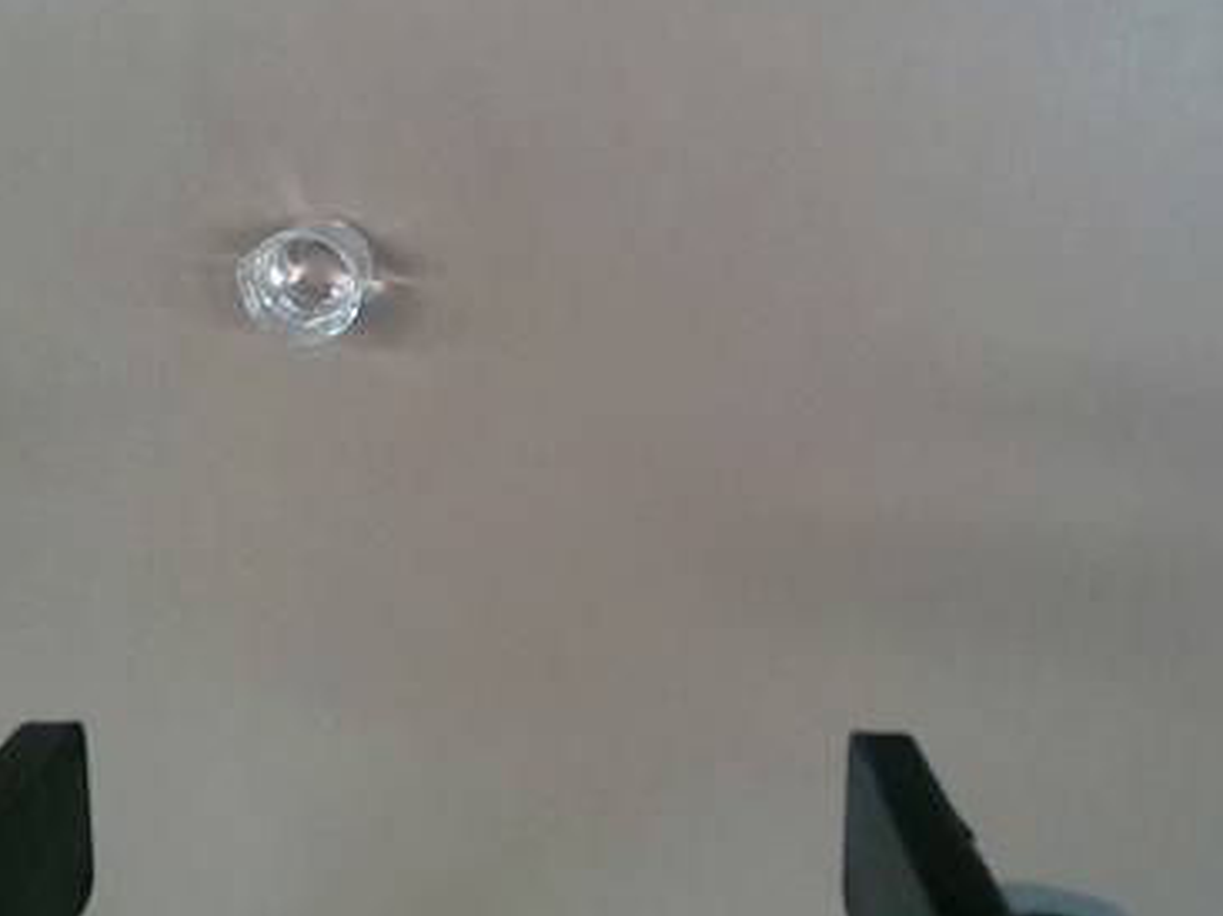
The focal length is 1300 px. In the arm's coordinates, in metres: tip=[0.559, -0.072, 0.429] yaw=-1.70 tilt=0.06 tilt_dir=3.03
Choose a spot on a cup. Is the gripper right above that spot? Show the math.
Cup: at (305, 282)
Going straight down, the gripper lands at: (528, 247)
Error right in the picture ≈ -0.102 m
Error up in the picture ≈ -0.014 m
Picture right, in the arm's axes = (cos(yaw), sin(yaw)) = (cos(-1.70), sin(-1.70)) = (-0.129, -0.992)
Picture up, in the arm's axes = (-sin(yaw), cos(yaw)) = (0.992, -0.129)
Move = error right × picture right + error up × picture up = -0.102 × (-0.129, -0.992) + (-0.014) × (0.992, -0.129) = (-0.001, 0.103) m
New position = tip + move = (0.559, -0.072) + (-0.001, 0.103) = (0.558, 0.031) m
Length of the move = √((-0.001)² + 0.103²) = 0.103 m
Lined up (within 0.02 m)? 0.103 ≥ 0.02, so no
